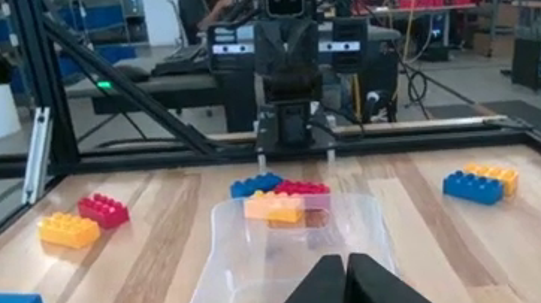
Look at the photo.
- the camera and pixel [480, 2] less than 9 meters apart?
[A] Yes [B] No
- A
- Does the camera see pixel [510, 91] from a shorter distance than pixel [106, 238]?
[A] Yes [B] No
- B
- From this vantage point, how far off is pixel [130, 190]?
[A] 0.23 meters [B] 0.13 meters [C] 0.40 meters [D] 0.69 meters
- D
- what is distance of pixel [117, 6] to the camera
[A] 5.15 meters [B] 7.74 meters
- A
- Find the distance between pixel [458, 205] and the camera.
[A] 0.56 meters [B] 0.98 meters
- A
